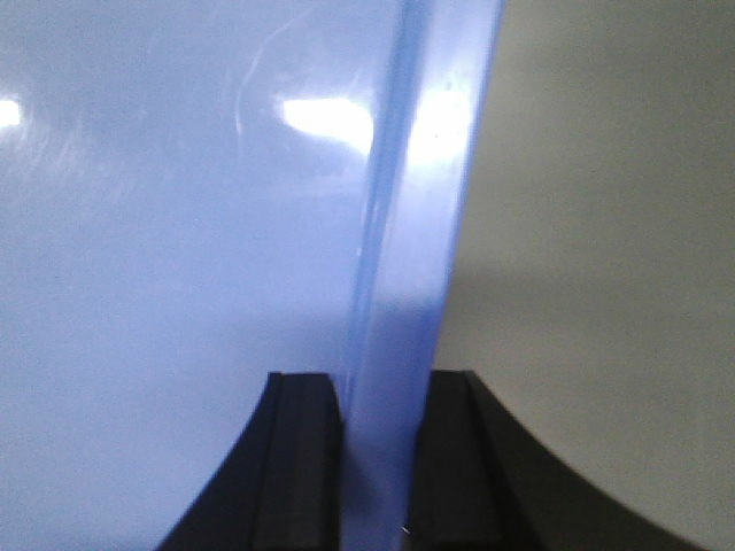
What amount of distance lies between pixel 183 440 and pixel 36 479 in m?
0.045

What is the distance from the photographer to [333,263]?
0.536 feet

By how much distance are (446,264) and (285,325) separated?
0.227ft

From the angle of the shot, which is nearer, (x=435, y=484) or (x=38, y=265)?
(x=435, y=484)

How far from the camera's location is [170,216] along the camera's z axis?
16.2 centimetres

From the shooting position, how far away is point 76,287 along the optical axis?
0.163 metres

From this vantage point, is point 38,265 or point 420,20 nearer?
point 420,20

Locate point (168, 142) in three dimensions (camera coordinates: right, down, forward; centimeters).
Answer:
(-5.5, -3.2, 15.9)

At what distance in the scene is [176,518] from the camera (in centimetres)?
17.2

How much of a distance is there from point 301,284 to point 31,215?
0.253 ft

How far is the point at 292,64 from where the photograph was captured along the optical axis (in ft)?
0.506

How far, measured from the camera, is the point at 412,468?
0.095m

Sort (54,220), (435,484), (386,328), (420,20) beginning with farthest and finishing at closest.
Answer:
(54,220) > (420,20) > (386,328) > (435,484)

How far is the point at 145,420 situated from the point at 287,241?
0.223 feet

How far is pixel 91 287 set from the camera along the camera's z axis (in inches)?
6.42

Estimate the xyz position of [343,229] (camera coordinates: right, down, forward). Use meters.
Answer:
(-0.007, -0.008, 0.161)

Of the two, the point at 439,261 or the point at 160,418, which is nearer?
the point at 439,261

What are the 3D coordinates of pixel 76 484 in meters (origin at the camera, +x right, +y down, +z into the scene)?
(-0.086, 0.068, 0.171)

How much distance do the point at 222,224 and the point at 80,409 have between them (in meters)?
0.069

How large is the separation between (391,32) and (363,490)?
0.367ft

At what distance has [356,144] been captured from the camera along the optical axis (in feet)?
0.505

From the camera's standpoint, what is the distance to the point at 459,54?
113 millimetres

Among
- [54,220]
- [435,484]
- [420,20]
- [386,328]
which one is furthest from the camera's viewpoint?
[54,220]
